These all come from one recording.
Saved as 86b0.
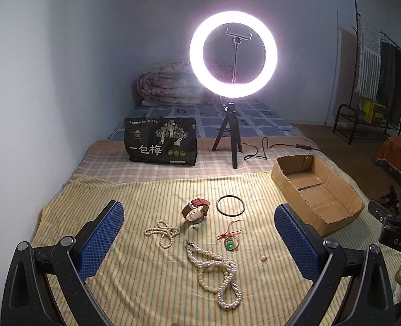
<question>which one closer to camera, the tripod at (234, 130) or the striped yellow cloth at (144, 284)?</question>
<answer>The striped yellow cloth, by the look of it.</answer>
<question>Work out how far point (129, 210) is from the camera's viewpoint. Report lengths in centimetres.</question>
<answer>It's 40.1 cm away.</answer>
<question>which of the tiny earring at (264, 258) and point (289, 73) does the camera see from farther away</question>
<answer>Point (289, 73) is farther.</answer>
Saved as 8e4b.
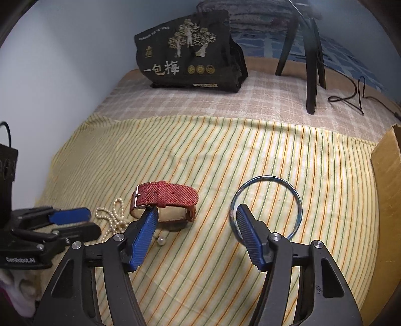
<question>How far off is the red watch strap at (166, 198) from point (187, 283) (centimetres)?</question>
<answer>roughly 8.2 cm</answer>
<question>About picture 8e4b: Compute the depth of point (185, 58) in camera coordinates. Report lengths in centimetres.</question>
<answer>It's 22.4 cm away.</answer>
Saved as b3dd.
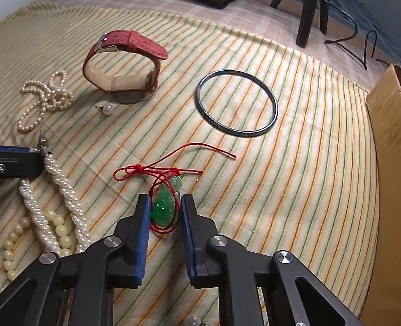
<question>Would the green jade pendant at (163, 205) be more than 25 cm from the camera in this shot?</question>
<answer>No.</answer>
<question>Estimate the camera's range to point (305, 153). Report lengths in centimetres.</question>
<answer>The depth is 15.0 cm.</answer>
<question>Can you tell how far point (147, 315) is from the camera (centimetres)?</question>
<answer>Looks like 9.3 cm.</answer>
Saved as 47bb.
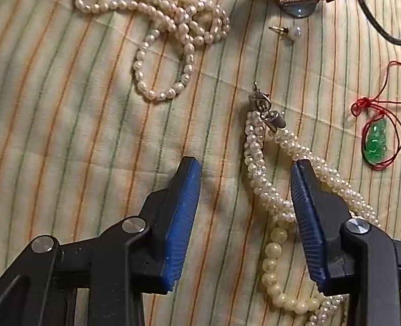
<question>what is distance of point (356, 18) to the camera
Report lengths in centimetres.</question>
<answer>Depth: 16.3 cm.</answer>
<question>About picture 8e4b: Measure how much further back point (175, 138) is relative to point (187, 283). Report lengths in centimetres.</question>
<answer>My estimate is 9.5 cm.</answer>
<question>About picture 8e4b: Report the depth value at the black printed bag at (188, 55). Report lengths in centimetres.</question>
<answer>21.8 cm or so.</answer>
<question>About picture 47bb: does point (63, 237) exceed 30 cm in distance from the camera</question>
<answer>No.</answer>
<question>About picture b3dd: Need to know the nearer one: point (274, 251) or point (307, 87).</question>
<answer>Point (274, 251) is nearer.</answer>
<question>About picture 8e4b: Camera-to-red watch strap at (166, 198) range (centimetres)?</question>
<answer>10.4 cm or so.</answer>
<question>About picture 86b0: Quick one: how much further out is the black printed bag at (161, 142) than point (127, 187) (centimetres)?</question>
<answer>Something like 8.9 cm.</answer>
